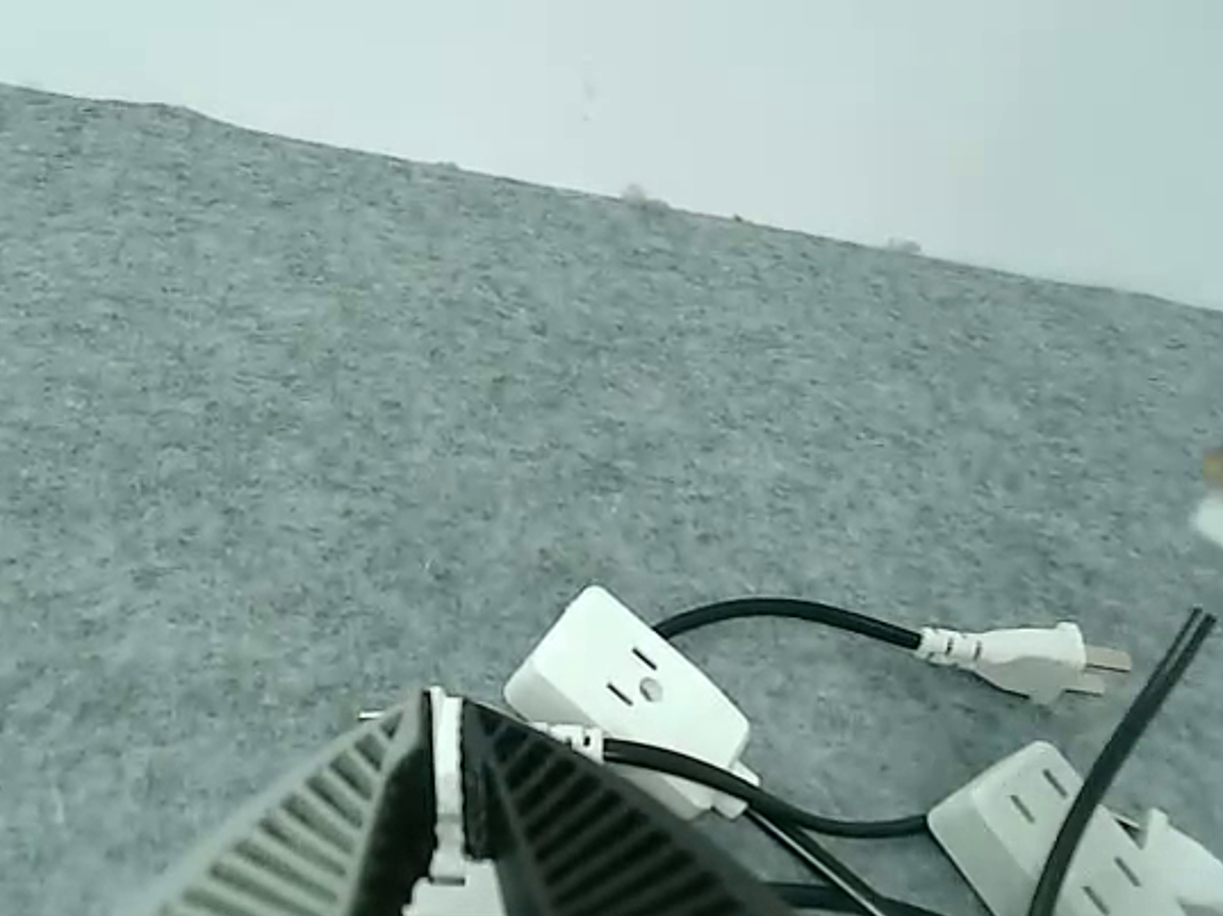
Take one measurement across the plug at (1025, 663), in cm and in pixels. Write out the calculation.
Actual span ≈ 4.3 cm
Opposite edges: (962, 667), (1131, 659)
Span in the image = sqrt((1131 - 962)^2 + (667 - 659)^2) = 169 px
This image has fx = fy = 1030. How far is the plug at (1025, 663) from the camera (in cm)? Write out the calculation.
Distance = focal length * actual span / span in the image = 1030 * 4.3 / 169 = 26.2 cm
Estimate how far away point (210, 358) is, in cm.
30.2
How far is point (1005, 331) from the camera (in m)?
0.42
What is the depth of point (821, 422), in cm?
34.8
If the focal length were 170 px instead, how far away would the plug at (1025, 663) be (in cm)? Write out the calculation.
Distance = focal length * actual span / span in the image = 170 * 4.3 / 169 = 4.3 cm
